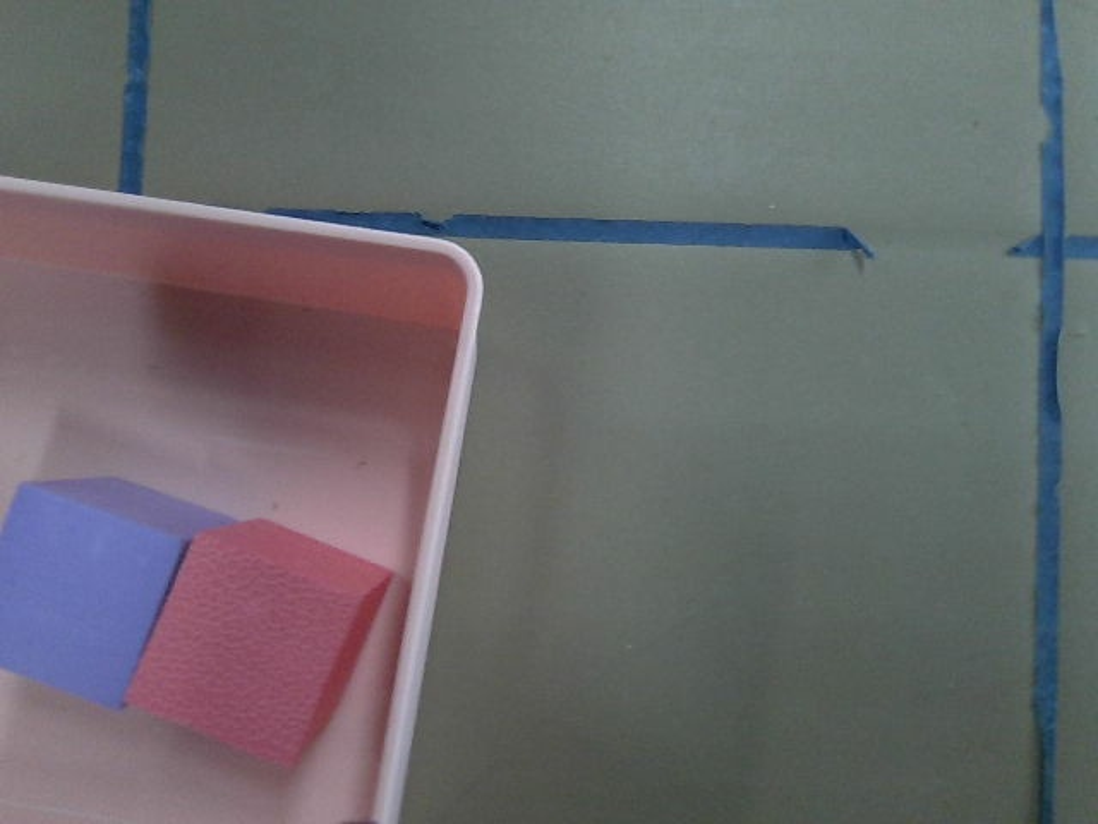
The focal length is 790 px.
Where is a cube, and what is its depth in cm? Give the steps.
Position in the image: (249, 660)
Opposite edges: (216, 738), (301, 534)
Size in the image = √((301 − 216)² + (738 − 534)²) = 221 px
Actual size ≈ 8.1 cm
Distance = focal length × actual size / size in the image = 790 × 8.1 / 221 = 29.0 cm
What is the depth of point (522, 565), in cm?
33.3
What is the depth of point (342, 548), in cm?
33.2
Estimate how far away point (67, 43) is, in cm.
34.3
